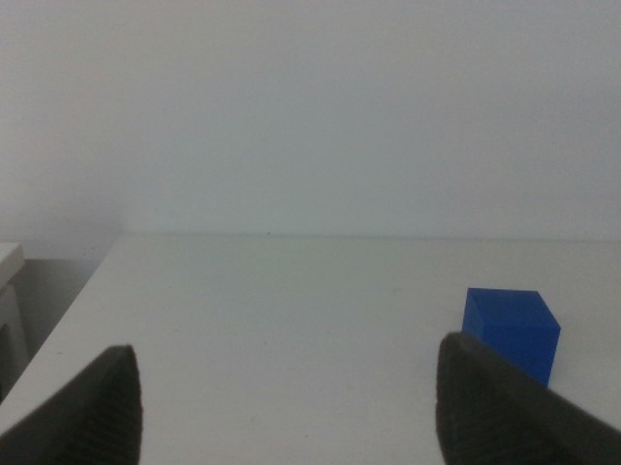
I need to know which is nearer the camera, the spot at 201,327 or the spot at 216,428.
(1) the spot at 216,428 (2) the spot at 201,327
1

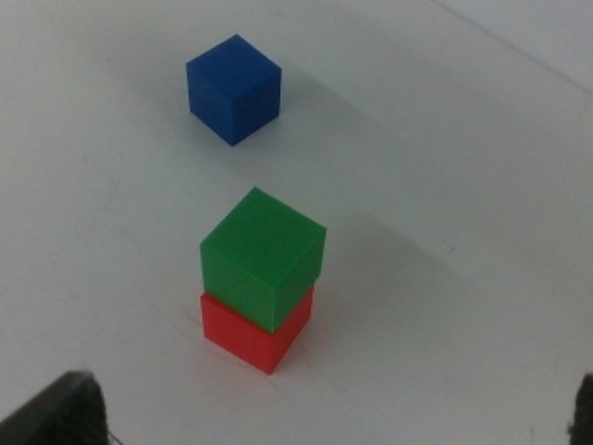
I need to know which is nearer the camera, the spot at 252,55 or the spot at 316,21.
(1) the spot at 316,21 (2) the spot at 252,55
2

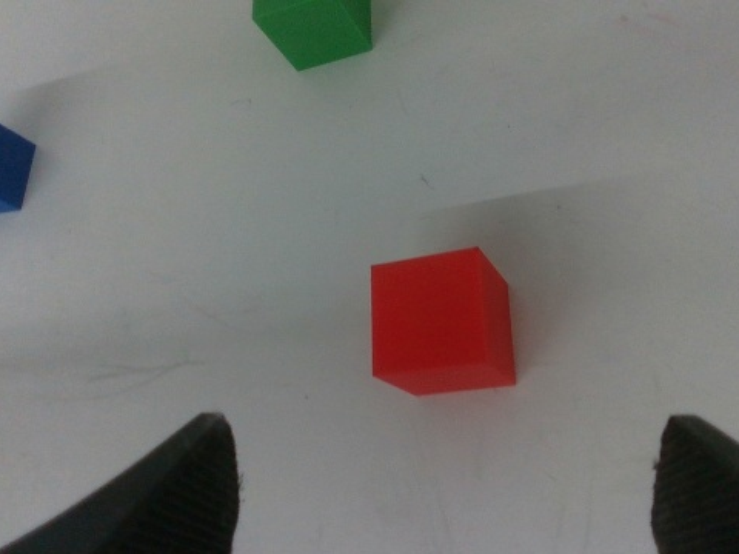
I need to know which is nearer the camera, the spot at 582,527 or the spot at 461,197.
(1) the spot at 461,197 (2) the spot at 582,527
2

